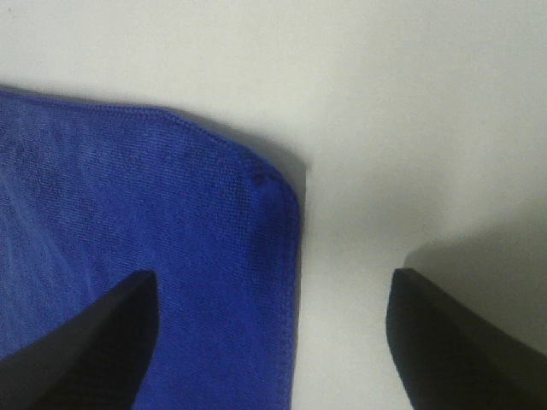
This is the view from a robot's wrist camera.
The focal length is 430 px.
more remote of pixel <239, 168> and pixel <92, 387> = pixel <239, 168>
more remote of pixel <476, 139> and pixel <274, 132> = pixel <274, 132>
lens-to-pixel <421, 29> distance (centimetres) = 11
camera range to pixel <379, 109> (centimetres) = 12
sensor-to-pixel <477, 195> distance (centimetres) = 12
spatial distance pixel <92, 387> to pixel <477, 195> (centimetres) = 10
